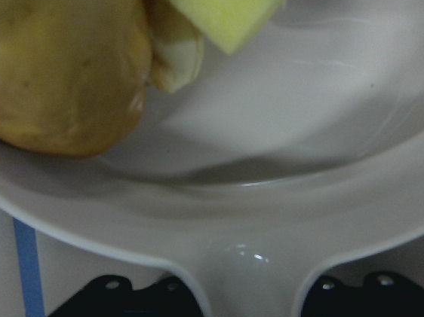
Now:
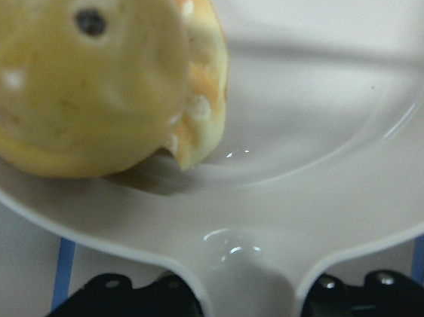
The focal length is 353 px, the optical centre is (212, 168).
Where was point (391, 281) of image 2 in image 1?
on the gripper
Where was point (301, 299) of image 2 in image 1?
moved
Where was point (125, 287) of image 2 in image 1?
on the gripper
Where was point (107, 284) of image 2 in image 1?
on the gripper
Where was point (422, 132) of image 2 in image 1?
out of view
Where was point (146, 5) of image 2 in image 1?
out of view
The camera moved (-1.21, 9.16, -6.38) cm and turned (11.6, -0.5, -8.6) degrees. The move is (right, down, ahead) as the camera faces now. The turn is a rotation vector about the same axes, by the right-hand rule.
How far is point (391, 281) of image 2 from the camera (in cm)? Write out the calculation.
Same point in image 1: it moves with the camera, so can't triangulate
Depth by eye ≈ 10.4 cm
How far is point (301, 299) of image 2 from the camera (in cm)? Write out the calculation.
Same point in image 1: it moved, so can't triangulate
Depth by eye ≈ 11.0 cm
